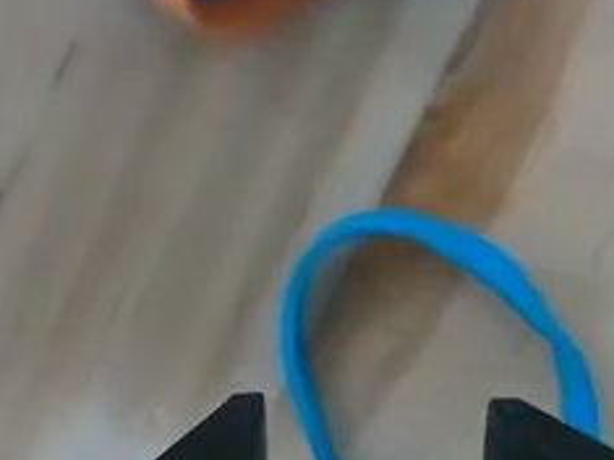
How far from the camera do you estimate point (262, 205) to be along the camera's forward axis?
0.381 feet

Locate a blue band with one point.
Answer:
(427, 424)

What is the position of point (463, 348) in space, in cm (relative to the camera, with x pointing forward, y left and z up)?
(12.0, -2.2, -1.7)

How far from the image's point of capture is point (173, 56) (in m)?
0.113

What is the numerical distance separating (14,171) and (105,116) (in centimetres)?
1.5

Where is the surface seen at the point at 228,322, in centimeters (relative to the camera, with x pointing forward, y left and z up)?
(11.9, 1.1, -1.3)

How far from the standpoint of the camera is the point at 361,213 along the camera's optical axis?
116 millimetres

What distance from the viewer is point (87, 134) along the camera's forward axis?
0.374ft

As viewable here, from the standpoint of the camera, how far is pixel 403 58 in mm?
114

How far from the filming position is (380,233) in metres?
0.117

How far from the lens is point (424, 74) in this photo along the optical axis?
114 mm

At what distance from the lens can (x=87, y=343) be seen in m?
0.119

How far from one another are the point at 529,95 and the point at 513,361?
0.122 feet

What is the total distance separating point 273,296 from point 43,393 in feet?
0.118

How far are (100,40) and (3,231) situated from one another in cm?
2.9
